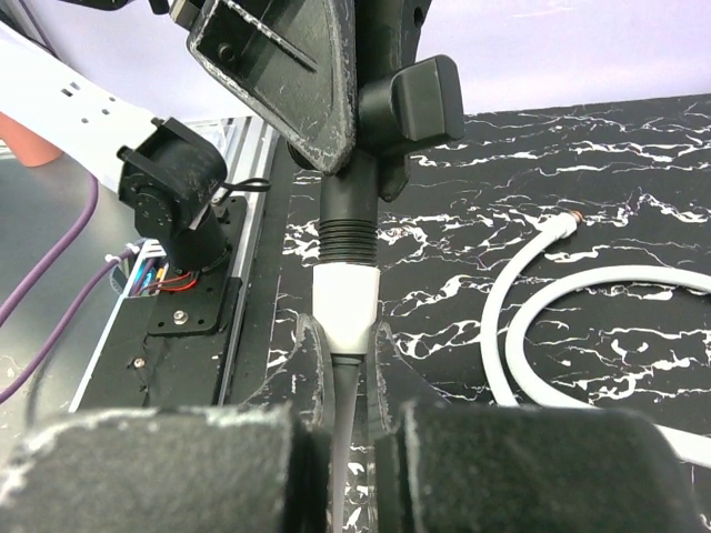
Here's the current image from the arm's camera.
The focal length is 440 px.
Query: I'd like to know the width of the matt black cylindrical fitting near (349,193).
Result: ~1.8 centimetres
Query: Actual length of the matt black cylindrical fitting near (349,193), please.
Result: ~3.2 centimetres
